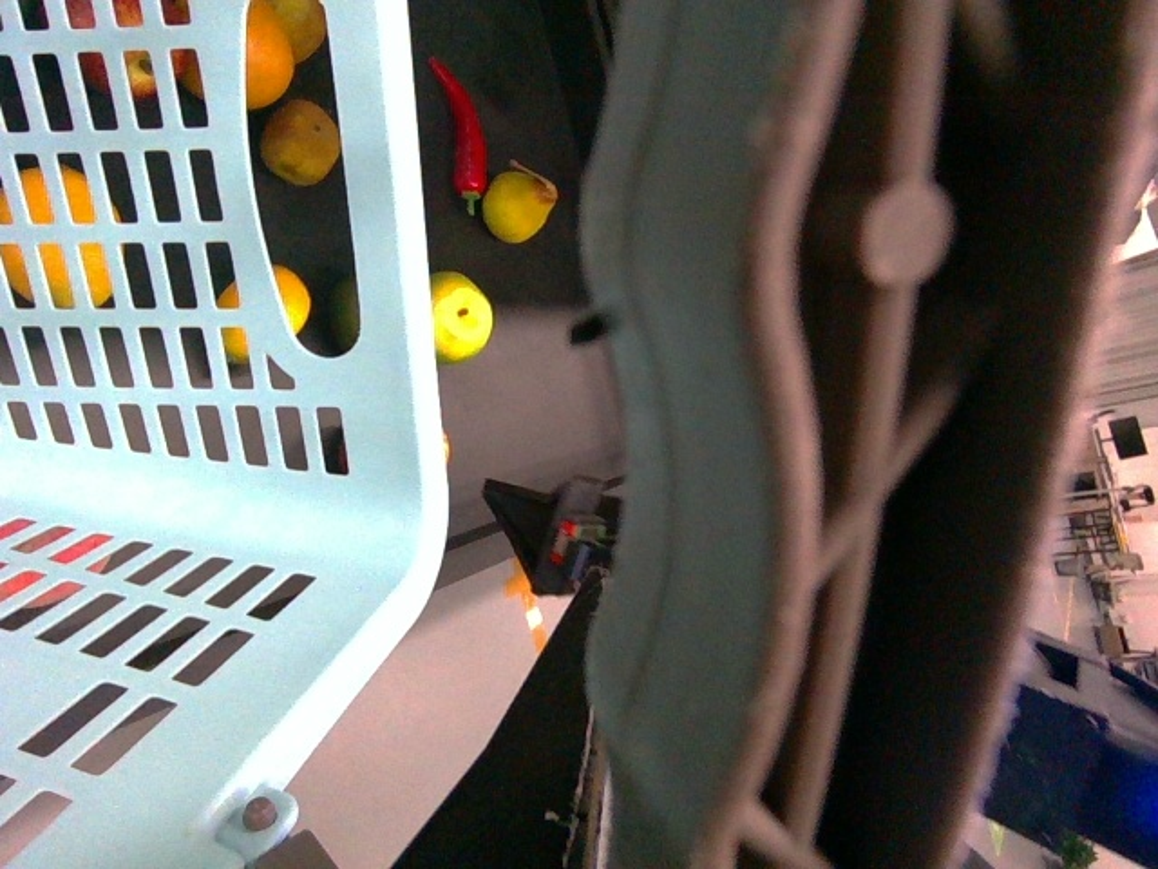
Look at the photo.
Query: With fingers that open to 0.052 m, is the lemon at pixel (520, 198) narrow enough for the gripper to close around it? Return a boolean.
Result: false
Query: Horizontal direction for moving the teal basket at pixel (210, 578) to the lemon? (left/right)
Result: right
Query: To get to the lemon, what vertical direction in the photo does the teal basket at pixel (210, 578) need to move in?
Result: up
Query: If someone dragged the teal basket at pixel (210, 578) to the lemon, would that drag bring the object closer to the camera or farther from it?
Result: farther
